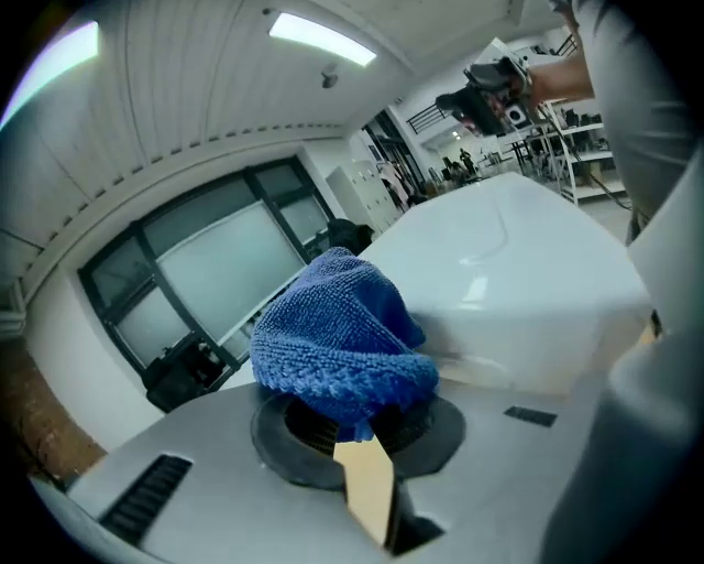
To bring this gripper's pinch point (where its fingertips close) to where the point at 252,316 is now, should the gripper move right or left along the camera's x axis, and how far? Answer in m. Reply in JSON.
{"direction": "left", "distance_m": 1.505}

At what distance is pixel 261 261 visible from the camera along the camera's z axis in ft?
7.53

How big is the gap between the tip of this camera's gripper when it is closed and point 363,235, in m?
1.39

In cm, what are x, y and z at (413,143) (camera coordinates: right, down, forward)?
(253.2, -619.5, 587.4)

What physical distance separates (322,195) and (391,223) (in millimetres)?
1434

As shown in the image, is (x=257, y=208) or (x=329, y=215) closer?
(x=257, y=208)

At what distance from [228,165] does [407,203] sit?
4113 millimetres

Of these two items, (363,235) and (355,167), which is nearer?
(363,235)

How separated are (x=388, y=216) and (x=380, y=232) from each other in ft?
1.77

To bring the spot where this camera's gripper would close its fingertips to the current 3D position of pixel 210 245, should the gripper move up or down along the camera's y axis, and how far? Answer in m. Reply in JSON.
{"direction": "up", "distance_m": 0.574}

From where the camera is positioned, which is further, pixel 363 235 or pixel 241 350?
pixel 241 350

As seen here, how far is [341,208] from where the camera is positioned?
2917mm

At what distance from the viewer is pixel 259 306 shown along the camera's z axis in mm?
2209

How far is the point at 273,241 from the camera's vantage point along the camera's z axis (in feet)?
8.02

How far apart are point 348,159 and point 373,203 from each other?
1491 mm

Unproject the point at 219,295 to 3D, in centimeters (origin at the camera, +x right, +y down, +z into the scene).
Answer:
(-183.0, 17.0, 185.5)

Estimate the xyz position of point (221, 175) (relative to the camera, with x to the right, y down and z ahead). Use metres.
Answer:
(-2.027, -1.624, 1.836)

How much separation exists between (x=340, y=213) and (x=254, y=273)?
186.3cm

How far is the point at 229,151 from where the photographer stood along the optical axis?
1584mm

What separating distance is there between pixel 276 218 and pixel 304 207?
2.066ft

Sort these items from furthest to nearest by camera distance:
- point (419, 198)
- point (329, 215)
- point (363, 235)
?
point (419, 198), point (329, 215), point (363, 235)

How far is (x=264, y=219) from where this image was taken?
2.36 metres

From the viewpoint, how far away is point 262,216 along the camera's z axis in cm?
233.8

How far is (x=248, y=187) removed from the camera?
2253 mm

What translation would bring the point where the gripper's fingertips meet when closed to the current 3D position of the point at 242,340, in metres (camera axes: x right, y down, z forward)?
(-1.618, 0.769, 1.909)

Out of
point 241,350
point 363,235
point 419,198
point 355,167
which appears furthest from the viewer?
point 419,198

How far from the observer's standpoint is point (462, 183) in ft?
15.78
